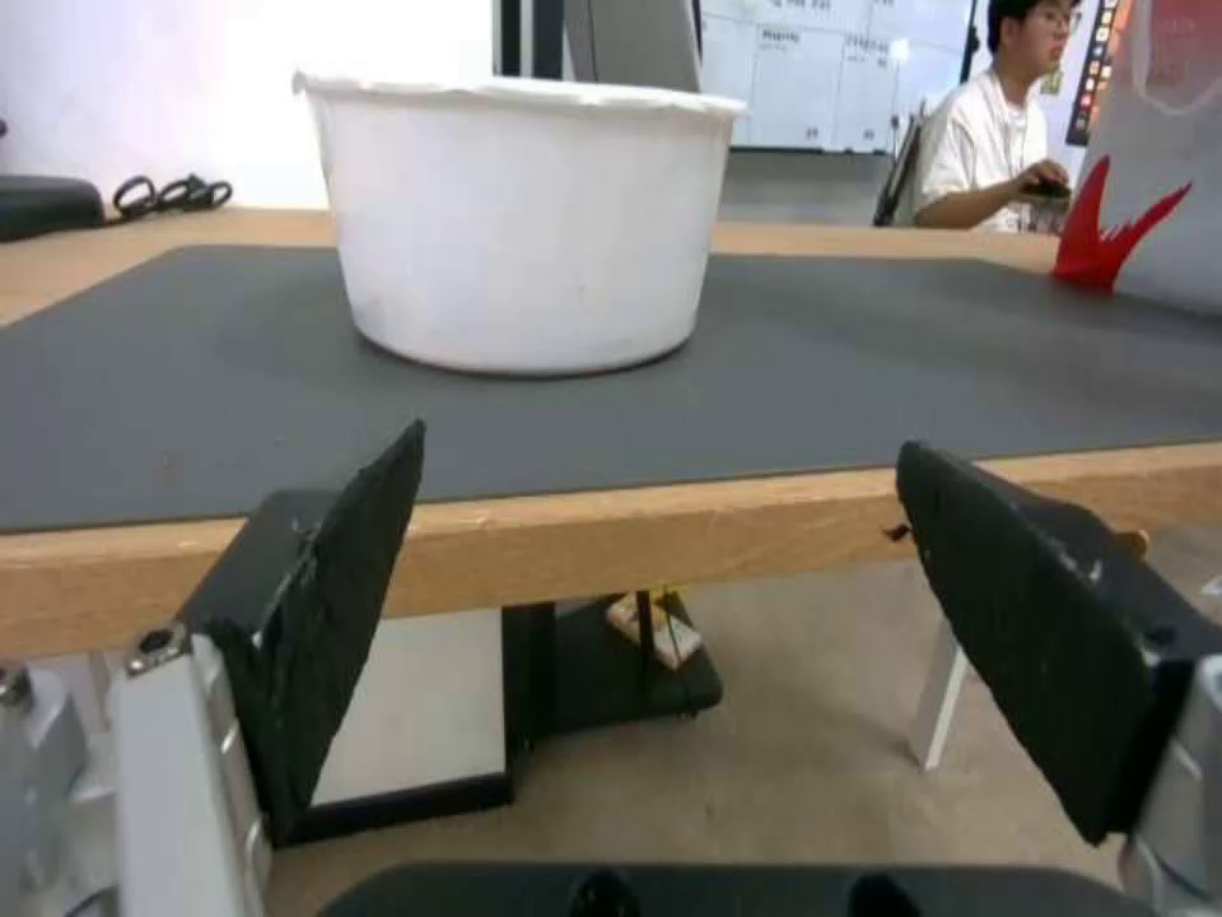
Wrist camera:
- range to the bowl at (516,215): 0.257 m
